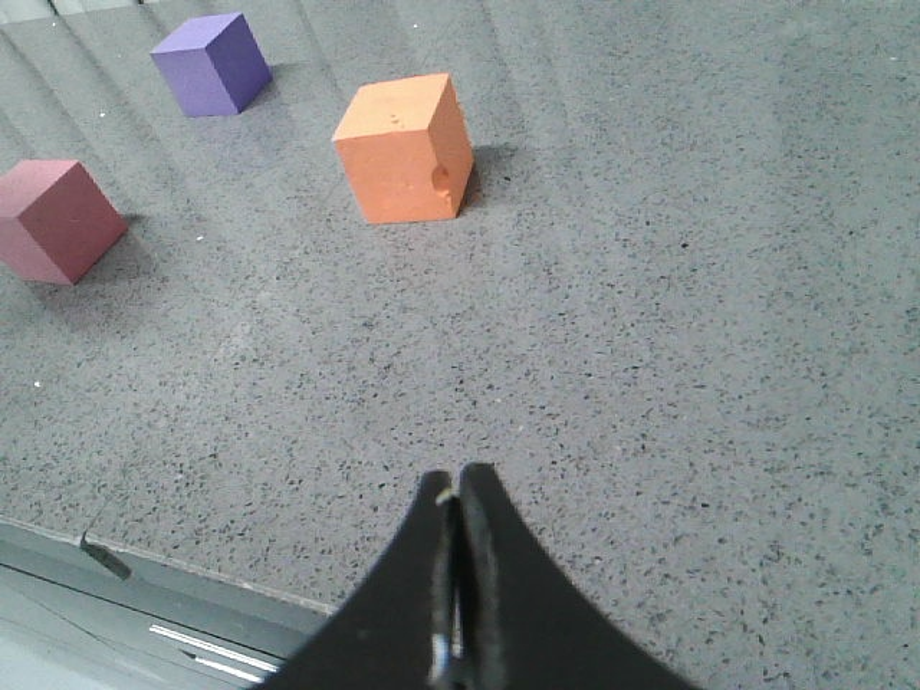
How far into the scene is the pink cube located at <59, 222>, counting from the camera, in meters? 0.467
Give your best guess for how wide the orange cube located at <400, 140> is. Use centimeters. 8.1
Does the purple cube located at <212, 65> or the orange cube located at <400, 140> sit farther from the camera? purple cube
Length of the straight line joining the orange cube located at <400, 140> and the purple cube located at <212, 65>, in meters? 0.268
